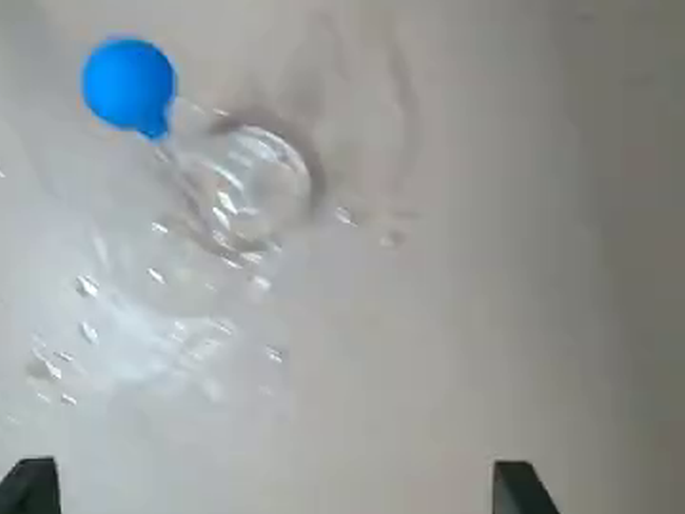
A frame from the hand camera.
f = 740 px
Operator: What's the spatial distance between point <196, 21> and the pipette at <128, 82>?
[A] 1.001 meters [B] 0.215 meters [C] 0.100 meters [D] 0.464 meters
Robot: B
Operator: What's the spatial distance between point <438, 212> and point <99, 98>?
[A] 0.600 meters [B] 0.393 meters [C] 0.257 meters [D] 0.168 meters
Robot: C
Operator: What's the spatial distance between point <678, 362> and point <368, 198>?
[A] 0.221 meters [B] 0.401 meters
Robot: A
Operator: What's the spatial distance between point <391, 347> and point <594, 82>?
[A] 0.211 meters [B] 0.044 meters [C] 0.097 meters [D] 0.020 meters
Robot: A
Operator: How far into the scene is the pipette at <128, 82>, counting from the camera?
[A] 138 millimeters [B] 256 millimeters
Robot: B
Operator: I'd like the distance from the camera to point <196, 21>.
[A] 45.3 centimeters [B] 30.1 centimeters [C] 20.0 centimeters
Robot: A
